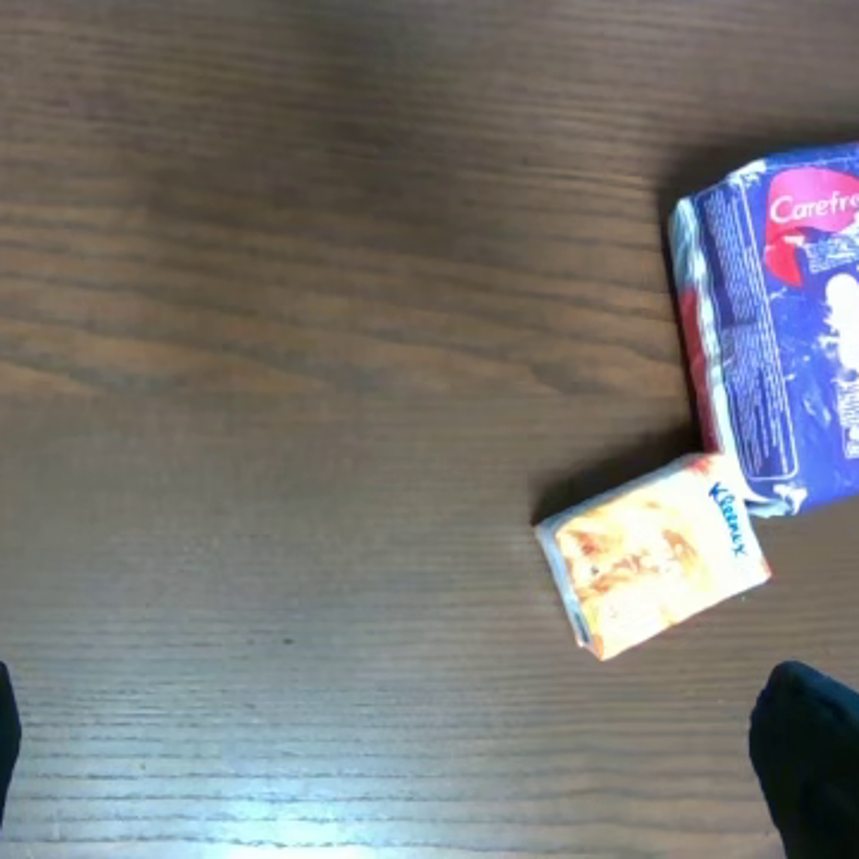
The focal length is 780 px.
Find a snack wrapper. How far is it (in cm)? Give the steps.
Pixel: (652, 552)
Edges: (562, 595), (745, 513)
Apparent size = √((745 - 562)² + (595 - 513)²) = 201 px
True size ≈ 7.5 cm
Distance from the camera = focal length · true size / apparent size = 780 · 7.5 / 201 = 29.1 cm
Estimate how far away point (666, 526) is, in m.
0.28
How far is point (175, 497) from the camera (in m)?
0.29
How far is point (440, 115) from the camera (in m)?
0.31
